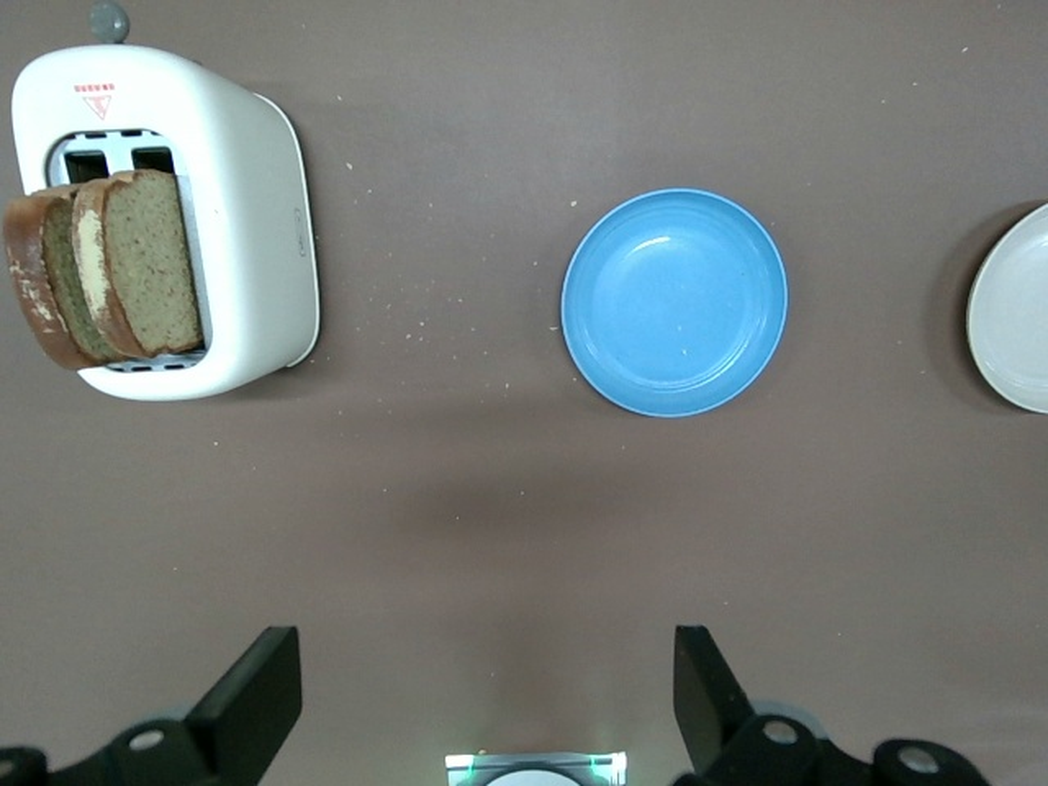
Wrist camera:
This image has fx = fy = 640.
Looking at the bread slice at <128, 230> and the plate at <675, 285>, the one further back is the plate.
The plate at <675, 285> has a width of 19.7 centimeters.
